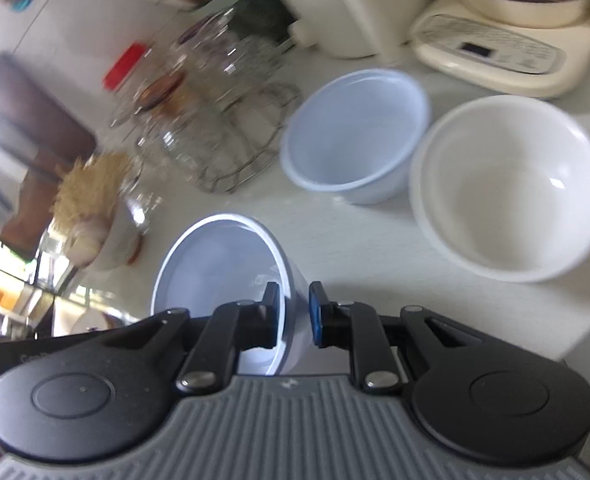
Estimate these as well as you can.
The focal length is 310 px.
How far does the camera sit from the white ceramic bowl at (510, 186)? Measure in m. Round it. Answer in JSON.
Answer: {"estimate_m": 0.18}
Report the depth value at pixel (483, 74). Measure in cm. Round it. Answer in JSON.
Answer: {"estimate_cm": 18}
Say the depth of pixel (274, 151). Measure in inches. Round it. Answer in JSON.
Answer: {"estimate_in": 13}
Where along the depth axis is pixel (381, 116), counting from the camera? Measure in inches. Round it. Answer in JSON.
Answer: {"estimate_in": 10}
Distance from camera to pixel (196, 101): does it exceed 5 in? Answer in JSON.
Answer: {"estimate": true}
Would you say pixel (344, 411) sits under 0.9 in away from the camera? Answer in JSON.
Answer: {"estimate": false}
